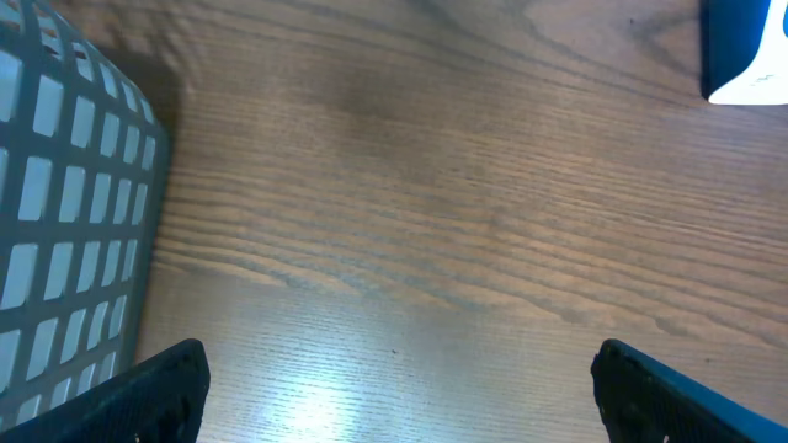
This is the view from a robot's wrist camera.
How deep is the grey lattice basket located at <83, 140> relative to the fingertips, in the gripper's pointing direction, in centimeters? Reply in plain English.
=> The grey lattice basket located at <83, 140> lies ahead of the gripper tips, along the gripper axis, by 12 cm.
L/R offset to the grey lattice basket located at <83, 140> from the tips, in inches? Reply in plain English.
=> Lining my fingers up with the grey lattice basket located at <83, 140> takes a sideways move of 6 in to the left.
